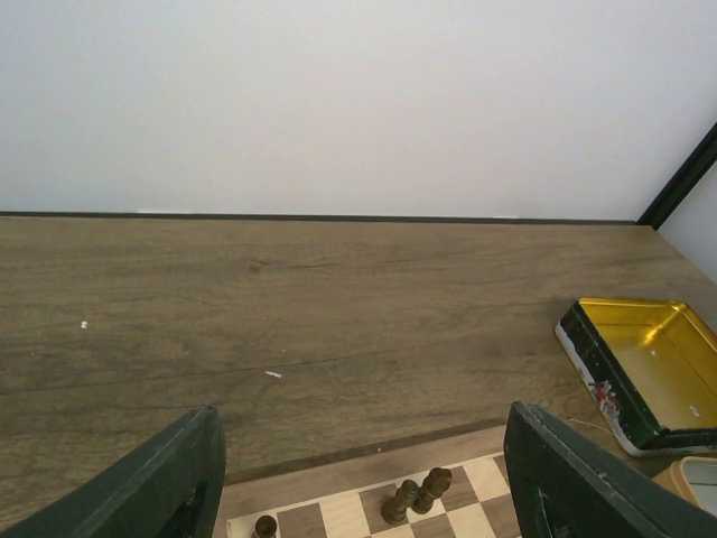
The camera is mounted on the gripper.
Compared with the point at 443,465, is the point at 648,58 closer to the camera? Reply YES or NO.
NO

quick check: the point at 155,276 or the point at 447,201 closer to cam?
the point at 155,276

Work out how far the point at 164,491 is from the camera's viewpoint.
approx. 0.068 m

